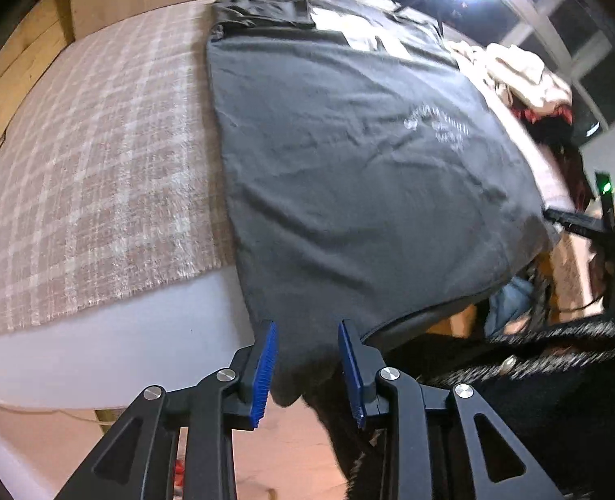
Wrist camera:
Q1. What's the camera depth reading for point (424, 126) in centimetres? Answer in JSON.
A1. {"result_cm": 23.0}

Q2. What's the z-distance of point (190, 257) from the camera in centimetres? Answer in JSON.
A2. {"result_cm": 15.2}

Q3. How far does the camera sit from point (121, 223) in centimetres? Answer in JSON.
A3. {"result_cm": 14.5}

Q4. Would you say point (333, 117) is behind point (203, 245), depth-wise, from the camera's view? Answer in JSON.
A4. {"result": true}

